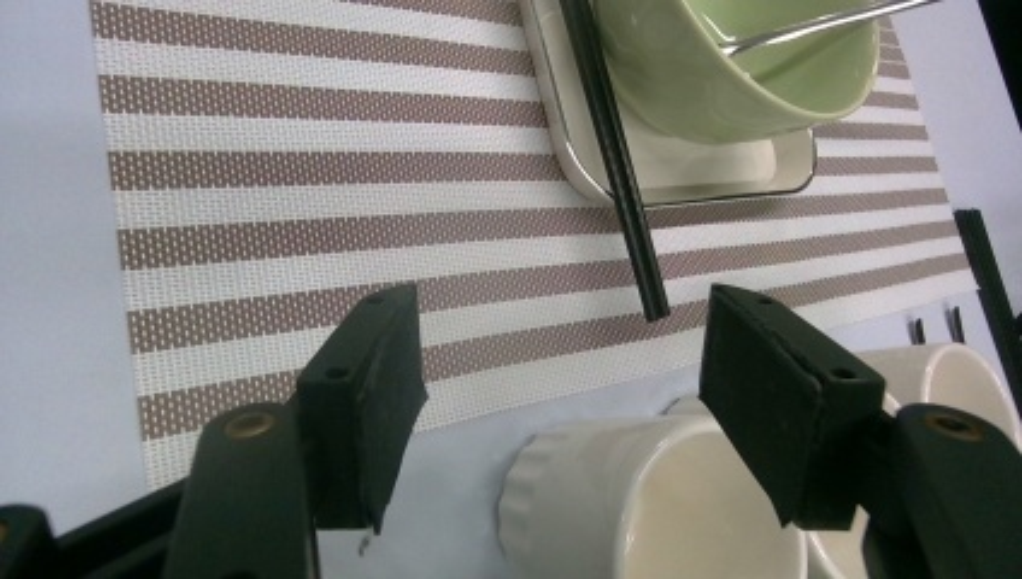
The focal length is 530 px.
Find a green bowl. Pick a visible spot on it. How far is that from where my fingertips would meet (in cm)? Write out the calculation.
Where the fingertips would meet: pixel (556, 324), depth: about 11.4 cm
Green bowl: pixel (712, 97), depth: about 18.0 cm
Forward = object depth - fingertip depth = 18.0 - 11.4 = 6.6 cm
Right of the fingertips: about 5.9 cm
Down from the fingertips: about -7.4 cm
Total distance = sqrt(forward^2 + right^2 + down^2) = sqrt(6.6^2 + 5.9^2 + (-7.4)^2) = 11.5 cm
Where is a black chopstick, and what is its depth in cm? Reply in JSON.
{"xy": [591, 63], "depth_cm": 19.8}
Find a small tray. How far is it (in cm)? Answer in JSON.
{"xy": [685, 172], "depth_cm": 23.8}
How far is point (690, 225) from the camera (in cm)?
23.7
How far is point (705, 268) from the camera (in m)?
0.236
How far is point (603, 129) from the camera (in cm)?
19.4
